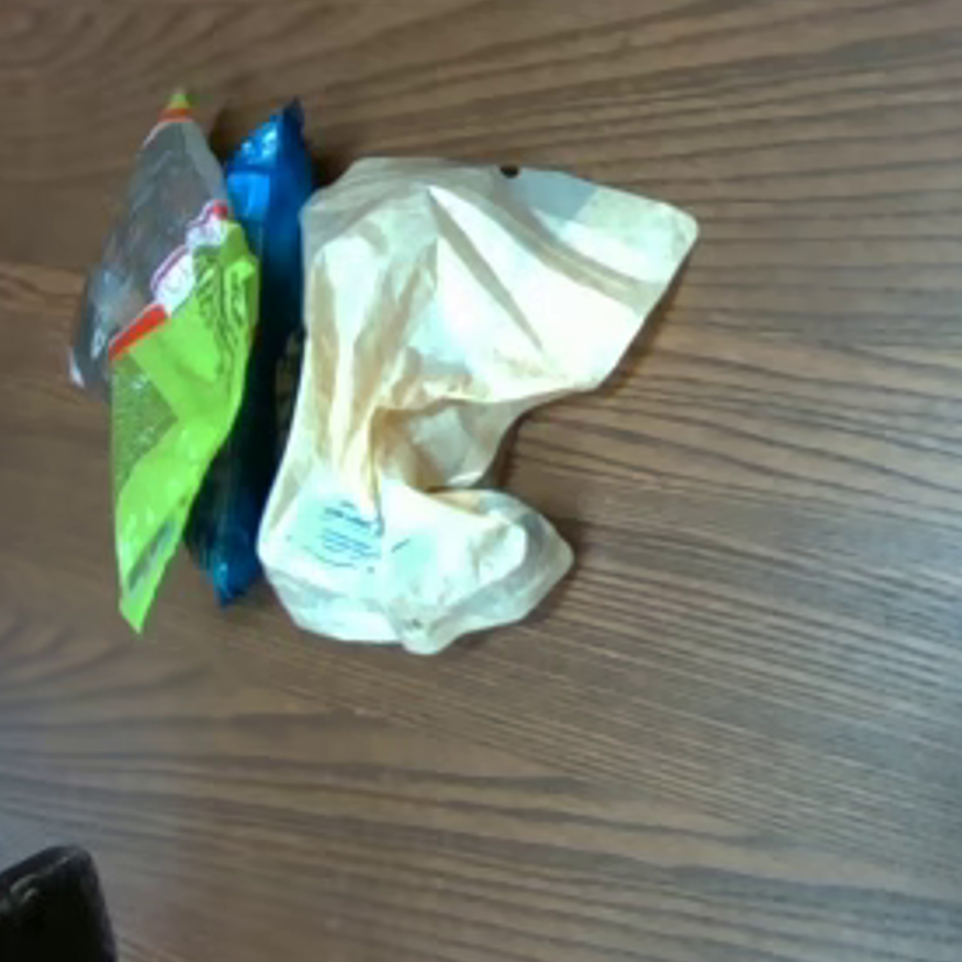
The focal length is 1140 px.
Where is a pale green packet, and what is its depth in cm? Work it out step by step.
Location: (183, 348)
Endpoints: (116, 555), (229, 216)
Span in the image = √((229 − 116)² + (555 − 216)²) = 357 px
Physical span ≈ 13.1 cm
Distance = focal length × physical span / span in the image = 1140 × 13.1 / 357 = 41.8 cm
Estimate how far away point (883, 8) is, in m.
0.38
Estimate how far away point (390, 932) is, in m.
0.43
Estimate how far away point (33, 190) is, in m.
0.54
